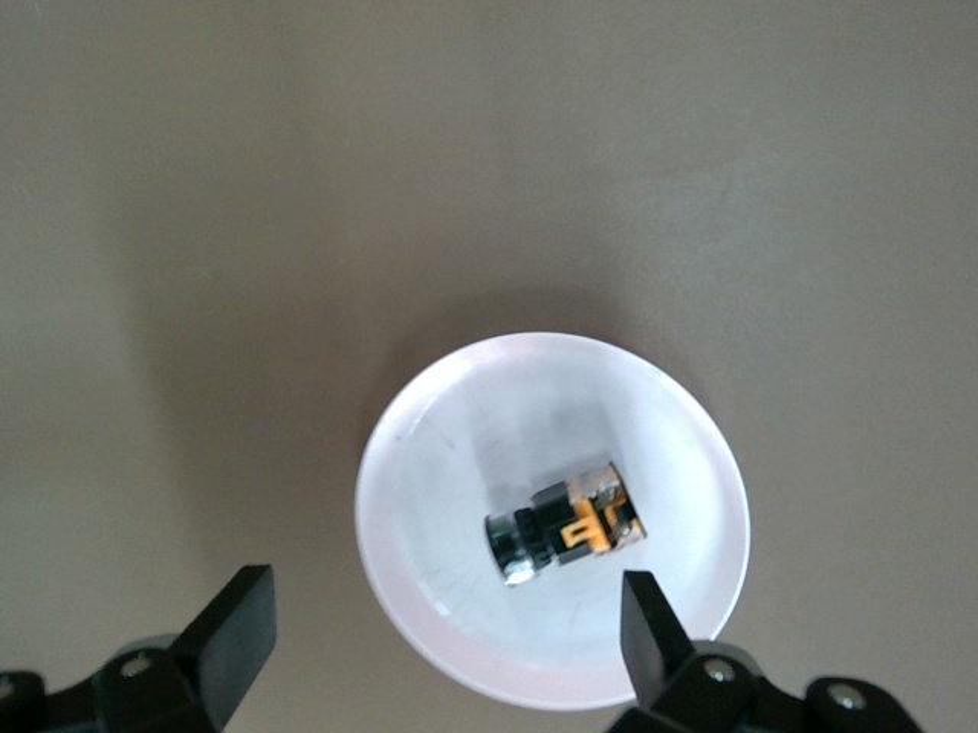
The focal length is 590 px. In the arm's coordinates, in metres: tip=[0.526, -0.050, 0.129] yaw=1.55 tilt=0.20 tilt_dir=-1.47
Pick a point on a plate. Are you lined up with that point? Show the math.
Plate: at (517, 413)
Going straight down, the gripper lands at: (522, 452)
Gap right in the image ≈ -0.001 m
Gap up in the image ≈ 0.020 m
Image right, in the arm's axes = (cos(yaw), sin(yaw)) = (cos(1.55), sin(1.55)) = (0.021, 1.000)
Image up, in the arm's axes = (-sin(yaw), cos(yaw)) = (-1.000, 0.021)
Move = gap right · image right + gap up · image up = -0.001 · (0.021, 1.000) + 0.020 · (-1.000, 0.021) = (-0.020, -0.001) m
New position = tip + move = (0.526, -0.050) + (-0.020, -0.001) = (0.506, -0.051) m
Distance to move = √((-0.020)² + (-0.001)²) = 0.02002 m
Lined up (within 0.02 m)? 0.02002 ≥ 0.02, so no
